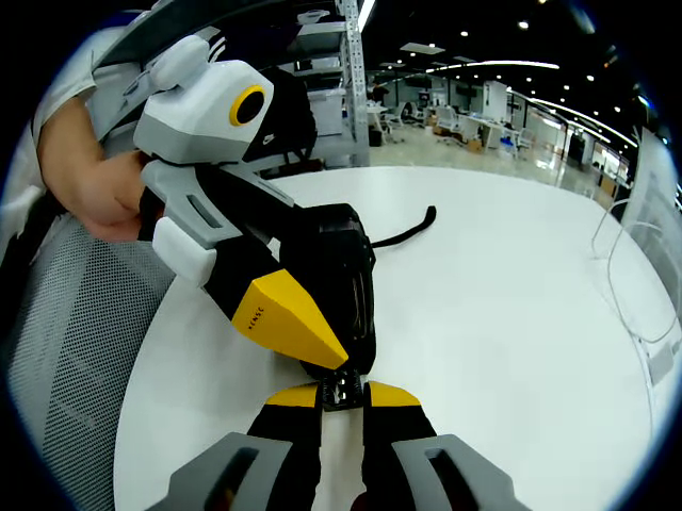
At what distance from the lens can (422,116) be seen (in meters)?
3.86

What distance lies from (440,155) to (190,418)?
346.4cm

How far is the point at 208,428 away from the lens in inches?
4.14

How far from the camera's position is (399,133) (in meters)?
3.58

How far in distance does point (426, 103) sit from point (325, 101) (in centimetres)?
483.8

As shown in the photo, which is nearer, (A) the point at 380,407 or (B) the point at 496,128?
(A) the point at 380,407

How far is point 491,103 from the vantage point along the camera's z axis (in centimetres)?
315.8

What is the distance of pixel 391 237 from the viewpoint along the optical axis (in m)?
0.23

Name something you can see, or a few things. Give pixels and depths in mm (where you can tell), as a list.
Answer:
- case (339, 272): 107 mm
- mesh chair (75, 341)

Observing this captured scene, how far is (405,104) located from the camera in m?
3.85

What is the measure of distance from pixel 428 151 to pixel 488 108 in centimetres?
276.8

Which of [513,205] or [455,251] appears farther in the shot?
[513,205]

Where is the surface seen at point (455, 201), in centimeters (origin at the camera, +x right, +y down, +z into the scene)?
(17.0, -10.5, 30.4)

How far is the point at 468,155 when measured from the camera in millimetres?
2808

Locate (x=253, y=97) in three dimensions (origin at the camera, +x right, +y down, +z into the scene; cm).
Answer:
(-4.7, -8.9, 8.3)

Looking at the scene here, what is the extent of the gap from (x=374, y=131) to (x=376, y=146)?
9.76 inches

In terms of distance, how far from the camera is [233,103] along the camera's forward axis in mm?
77

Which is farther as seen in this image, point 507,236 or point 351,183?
point 351,183
